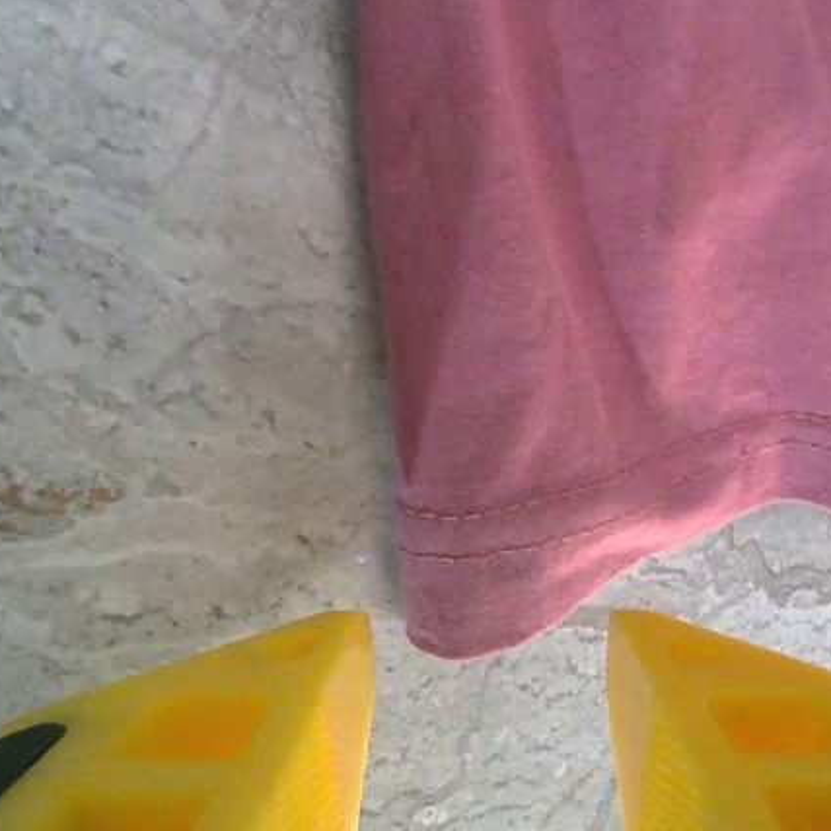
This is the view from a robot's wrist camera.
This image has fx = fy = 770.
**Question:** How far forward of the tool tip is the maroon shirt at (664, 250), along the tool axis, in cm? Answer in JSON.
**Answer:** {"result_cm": 3.7}

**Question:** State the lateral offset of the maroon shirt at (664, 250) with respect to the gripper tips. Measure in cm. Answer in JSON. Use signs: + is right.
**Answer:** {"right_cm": 2.5}

